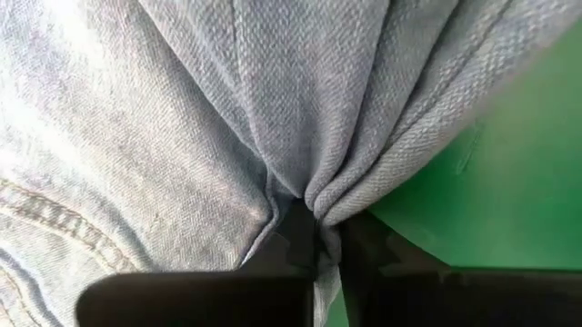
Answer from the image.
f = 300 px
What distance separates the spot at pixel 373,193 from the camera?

Estimated at 8.3 cm.

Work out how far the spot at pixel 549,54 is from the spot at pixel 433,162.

Looks like 4.0 cm.

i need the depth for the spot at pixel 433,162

It's 9.3 cm away.

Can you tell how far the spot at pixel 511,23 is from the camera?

6.8 cm.

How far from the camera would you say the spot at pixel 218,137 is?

Estimated at 9.7 cm.

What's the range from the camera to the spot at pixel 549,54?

I'd say 7.7 cm.

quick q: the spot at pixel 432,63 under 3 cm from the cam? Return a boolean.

false

